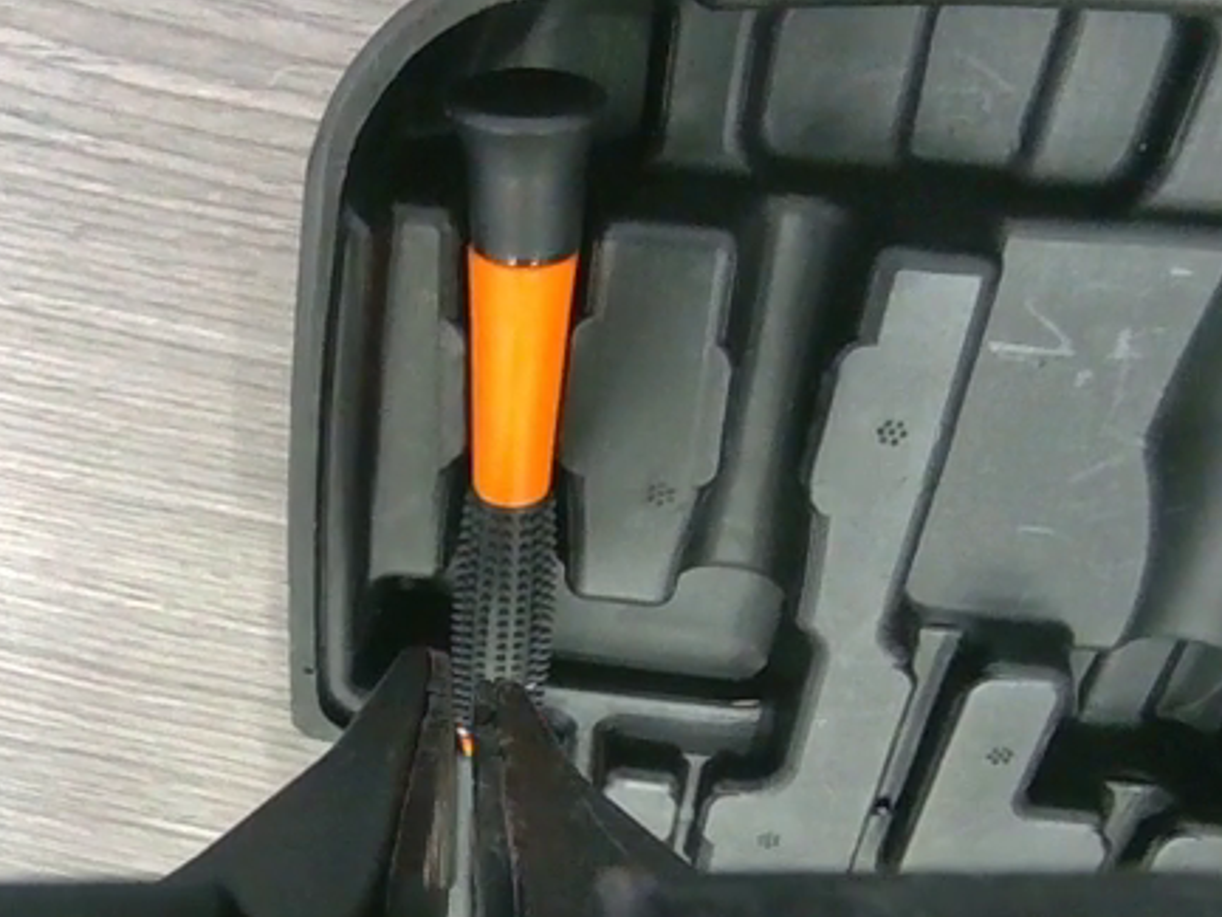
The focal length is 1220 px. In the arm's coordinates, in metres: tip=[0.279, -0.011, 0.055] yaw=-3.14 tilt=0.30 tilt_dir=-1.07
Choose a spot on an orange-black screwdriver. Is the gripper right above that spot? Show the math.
Orange-black screwdriver: pixel (526, 111)
Going straight down, the gripper lands at: (500, 498)
Offset right in the picture ≈ 0.006 m
Offset up in the picture ≈ 0.069 m
Picture right, in the arm's axes = (cos(yaw), sin(yaw)) = (cos(-3.14), sin(-3.14)) = (-1.000, -0.002)
Picture up, in the arm's axes = (-sin(yaw), cos(yaw)) = (0.002, -1.000)
Move = offset right * picture right + offset up * picture up = 0.006 * (-1.000, -0.002) + 0.069 * (0.002, -1.000) = (-0.006, -0.069) m
Target = tip + move = (0.279, -0.011) + (-0.006, -0.069) = (0.273, -0.080) m
Length of the move = sqrt((-0.006)^2 + (-0.069)^2) = 0.069 m
Lined up (within 0.02 m)? 0.069 >= 0.02, so no
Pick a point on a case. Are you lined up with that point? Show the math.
Case: pixel (1116, 486)
Going straight down, the gripper lands at: (500, 498)
Offset right in the picture ≈ 0.076 m
Offset up in the picture ≈ 0.025 m
Picture right, in the arm's axes = (cos(yaw), sin(yaw)) = (cos(-3.14), sin(-3.14)) = (-1.000, -0.002)
Picture up, in the arm's axes = (-sin(yaw), cos(yaw)) = (0.002, -1.000)
Move = offset right * picture right + offset up * picture up = 0.076 * (-1.000, -0.002) + 0.025 * (0.002, -1.000) = (-0.076, -0.025) m
Target = tip + move = (0.279, -0.011) + (-0.076, -0.025) = (0.203, -0.036) m
Length of the move = sqrt((-0.076)^2 + (-0.025)^2) = 0.080 m
Lined up (within 0.02 m)? 0.080 >= 0.02, so no
